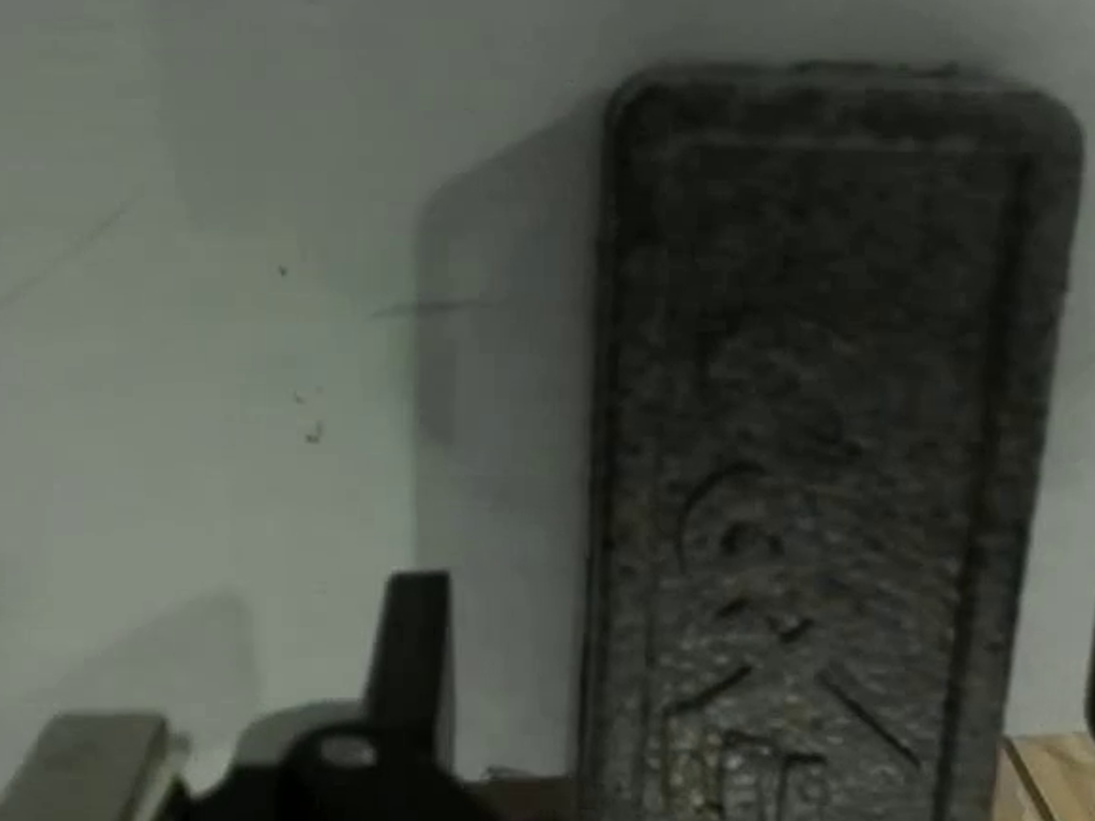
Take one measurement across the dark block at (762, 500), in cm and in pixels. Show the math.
Actual size ≈ 5.5 cm
Edges: (590, 486), (1032, 522)
Apparent size = √((1032 - 590)² + (522 - 486)²) = 443 px
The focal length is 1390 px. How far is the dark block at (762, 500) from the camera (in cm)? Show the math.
Distance = focal length · actual size / apparent size = 1390 · 5.5 / 443 = 17.3 cm
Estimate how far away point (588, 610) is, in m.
0.187
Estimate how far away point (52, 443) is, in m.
0.197
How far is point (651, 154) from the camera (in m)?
0.165
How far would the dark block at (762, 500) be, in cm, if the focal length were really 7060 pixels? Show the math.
Distance = focal length · actual size / apparent size = 7060 · 5.5 / 443 = 87.7 cm
